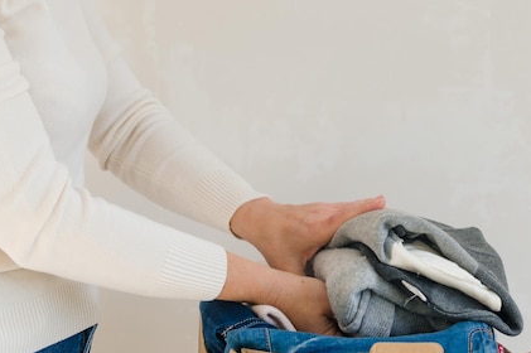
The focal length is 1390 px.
distance from the gray knit fabric seen at (384, 283) to the folded clothes seen at (327, 348) is roughly 0.11m
The gray knit fabric sits 1.37m from the camera.
